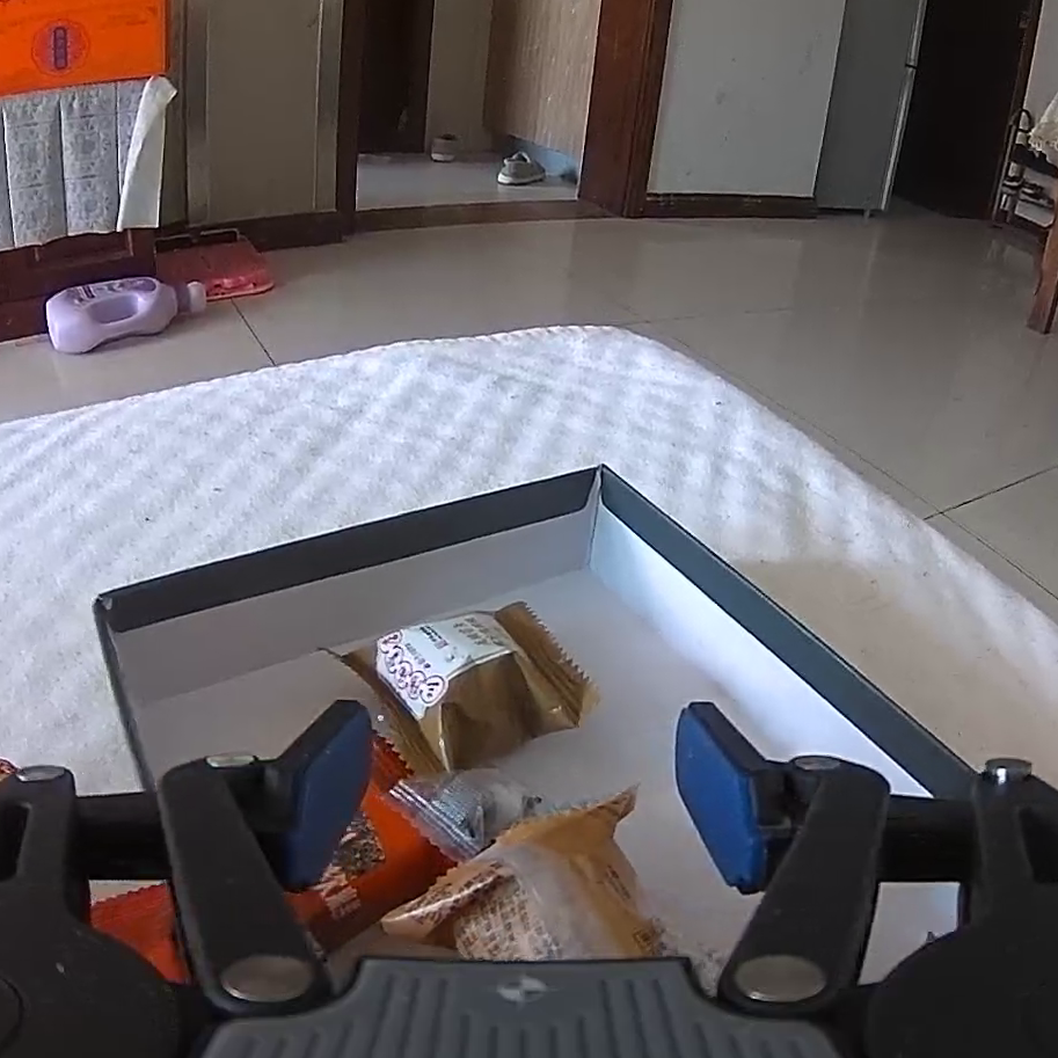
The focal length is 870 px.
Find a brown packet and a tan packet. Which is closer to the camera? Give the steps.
Brown packet: pixel (466, 688), depth ≈ 21.9 cm
Tan packet: pixel (556, 887), depth ≈ 15.4 cm
Comparison: 15.4 < 21.9
Closer to the camera: tan packet
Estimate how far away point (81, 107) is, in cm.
136.2
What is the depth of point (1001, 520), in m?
1.38
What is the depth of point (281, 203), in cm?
210.5
